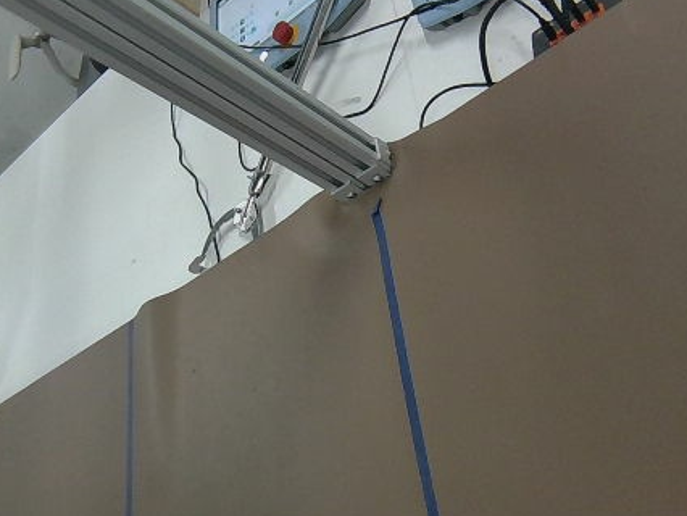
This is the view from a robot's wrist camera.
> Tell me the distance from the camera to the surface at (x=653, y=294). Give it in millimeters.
around 500 mm
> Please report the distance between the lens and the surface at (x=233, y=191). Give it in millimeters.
around 1067 mm
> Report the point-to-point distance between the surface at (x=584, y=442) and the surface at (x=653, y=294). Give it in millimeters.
around 111 mm
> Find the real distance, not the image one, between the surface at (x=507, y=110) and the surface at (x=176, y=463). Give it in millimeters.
around 492 mm
